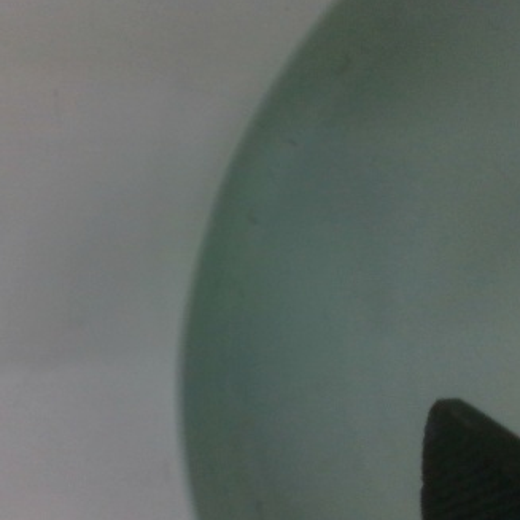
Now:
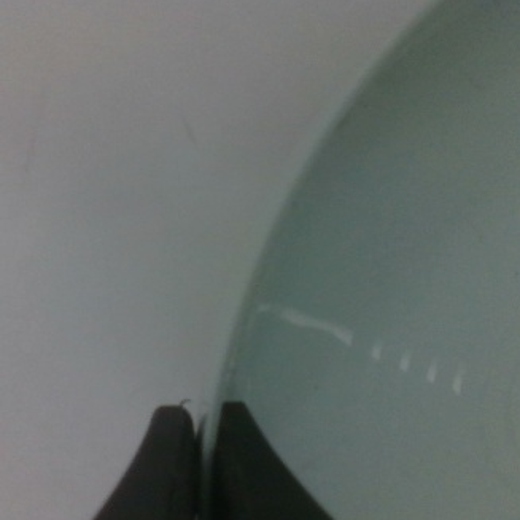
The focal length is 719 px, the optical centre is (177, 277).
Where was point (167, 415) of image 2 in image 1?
on the gripper
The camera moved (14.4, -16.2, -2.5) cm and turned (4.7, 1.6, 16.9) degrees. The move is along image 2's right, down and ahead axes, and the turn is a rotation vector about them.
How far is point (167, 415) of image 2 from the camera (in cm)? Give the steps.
Same point in image 1: it moves with the camera, so can't triangulate
Estimated depth ≈ 11.3 cm
